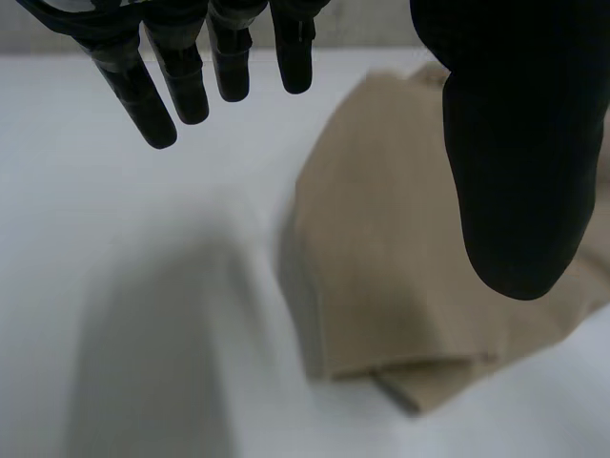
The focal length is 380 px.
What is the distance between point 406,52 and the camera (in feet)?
2.52

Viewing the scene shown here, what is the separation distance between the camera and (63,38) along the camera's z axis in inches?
22.84

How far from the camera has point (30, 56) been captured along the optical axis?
0.57m

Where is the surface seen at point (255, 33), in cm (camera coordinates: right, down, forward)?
(-9.1, -36.1, 67.8)

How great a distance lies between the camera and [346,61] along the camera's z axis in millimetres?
673

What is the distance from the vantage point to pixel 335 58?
687 millimetres

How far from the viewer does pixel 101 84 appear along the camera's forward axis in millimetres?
487

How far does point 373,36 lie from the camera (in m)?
0.76

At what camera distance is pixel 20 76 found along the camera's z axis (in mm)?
493

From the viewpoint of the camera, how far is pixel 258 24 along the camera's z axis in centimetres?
66.9
